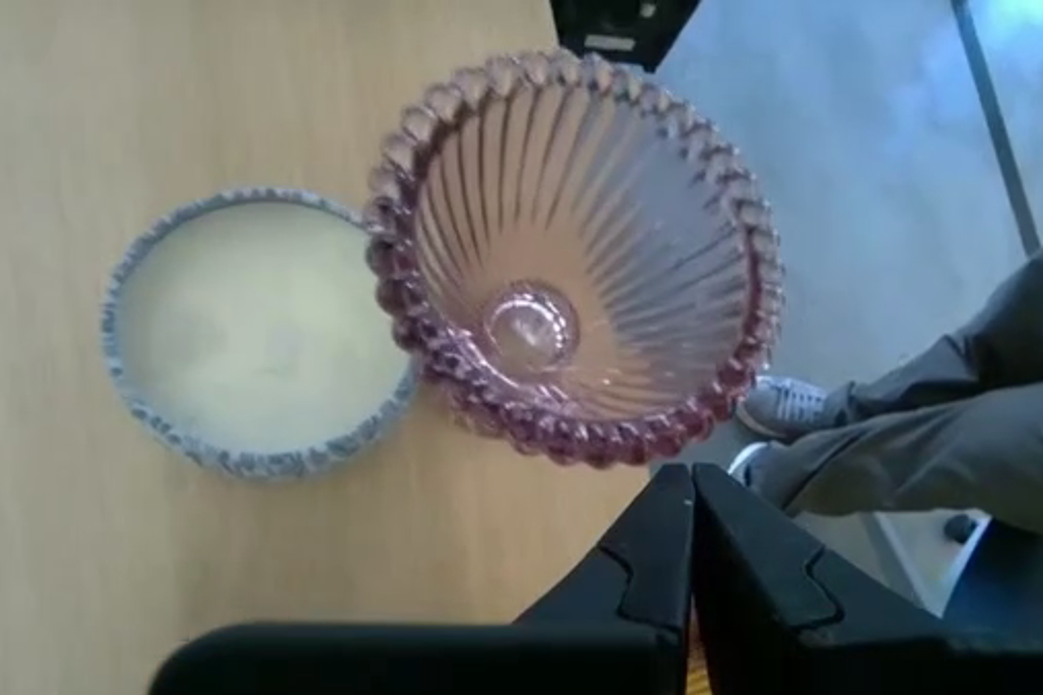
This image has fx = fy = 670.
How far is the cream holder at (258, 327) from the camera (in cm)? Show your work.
Real size ≈ 6.3 cm
Opposite edges: (198, 201), (302, 474)
Apparent size = √((302 - 198)² + (474 - 201)²) = 292 px
Distance from the camera = focal length · real size / apparent size = 670 · 6.3 / 292 = 14.5 cm
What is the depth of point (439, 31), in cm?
20.3
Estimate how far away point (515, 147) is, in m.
0.118
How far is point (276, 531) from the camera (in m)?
0.159
